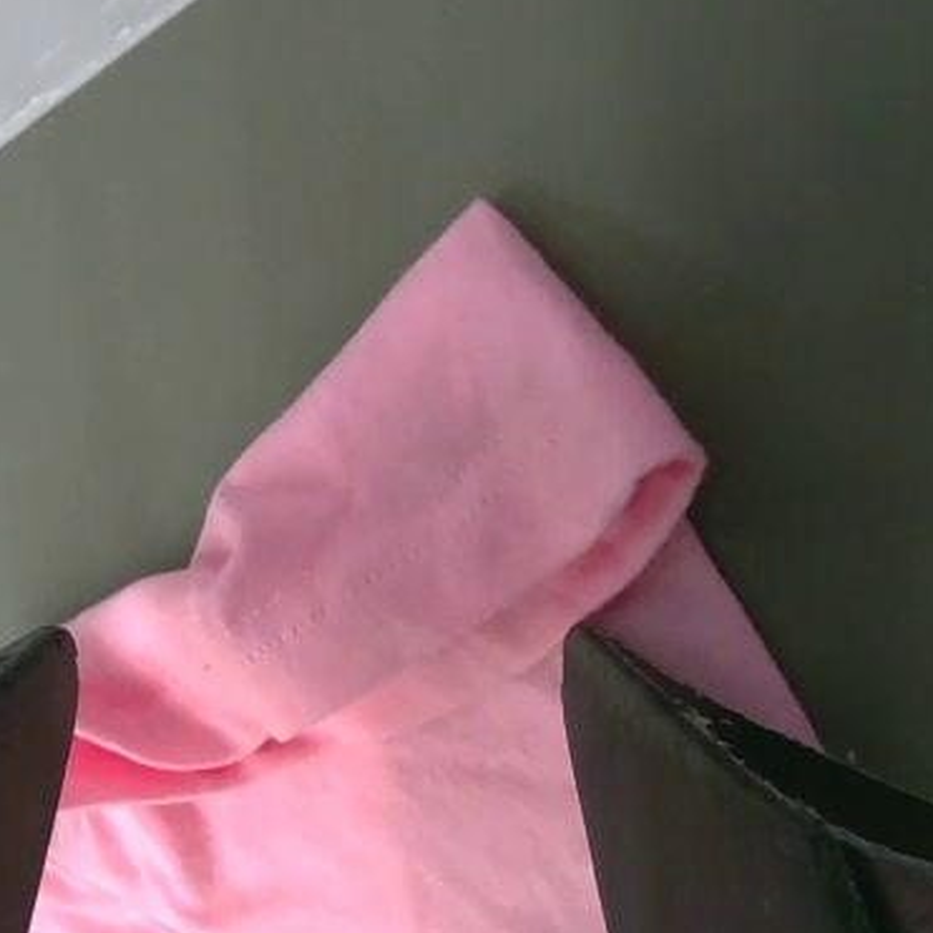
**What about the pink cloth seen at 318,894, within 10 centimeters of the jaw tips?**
yep

